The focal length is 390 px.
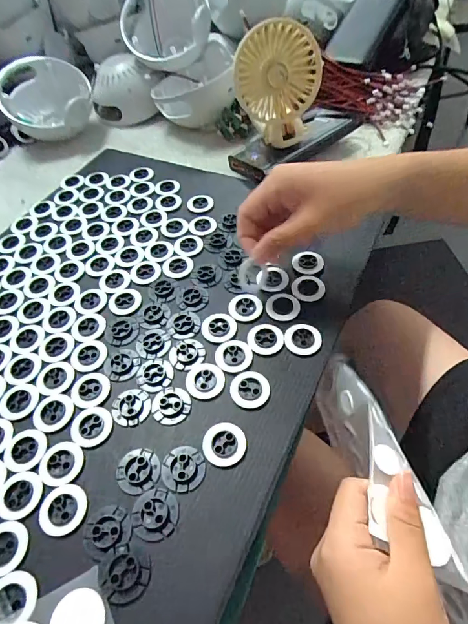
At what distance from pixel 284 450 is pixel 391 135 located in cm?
44.6

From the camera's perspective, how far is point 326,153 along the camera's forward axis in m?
0.477

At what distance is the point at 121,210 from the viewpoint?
1.368 ft

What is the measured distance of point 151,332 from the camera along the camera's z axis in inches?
12.49

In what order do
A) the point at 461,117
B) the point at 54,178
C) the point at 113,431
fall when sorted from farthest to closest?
1. the point at 461,117
2. the point at 54,178
3. the point at 113,431

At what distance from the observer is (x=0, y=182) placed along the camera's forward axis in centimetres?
47.3

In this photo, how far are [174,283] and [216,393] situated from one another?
0.116 m

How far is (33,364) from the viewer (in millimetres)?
302

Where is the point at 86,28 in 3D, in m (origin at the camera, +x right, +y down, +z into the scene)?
(-0.201, -0.387, 0.528)

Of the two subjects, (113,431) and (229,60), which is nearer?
(113,431)

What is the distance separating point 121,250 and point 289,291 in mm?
169

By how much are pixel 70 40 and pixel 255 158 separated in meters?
0.394

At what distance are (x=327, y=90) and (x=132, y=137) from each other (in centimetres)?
26.8

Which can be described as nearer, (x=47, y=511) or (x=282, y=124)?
(x=47, y=511)

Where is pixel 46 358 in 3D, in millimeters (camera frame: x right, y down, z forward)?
(-148, 36, 306)

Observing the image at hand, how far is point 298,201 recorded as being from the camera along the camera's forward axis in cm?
27.6

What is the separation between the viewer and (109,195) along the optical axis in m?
0.432

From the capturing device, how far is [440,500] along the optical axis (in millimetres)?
351

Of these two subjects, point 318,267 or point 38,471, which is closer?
point 38,471

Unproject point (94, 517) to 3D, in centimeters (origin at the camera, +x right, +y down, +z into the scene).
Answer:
(-8.4, 12.4, 23.3)

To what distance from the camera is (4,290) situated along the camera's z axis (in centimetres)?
35.4

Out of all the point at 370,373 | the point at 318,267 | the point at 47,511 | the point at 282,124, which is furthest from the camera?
the point at 370,373

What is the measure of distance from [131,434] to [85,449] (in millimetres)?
31
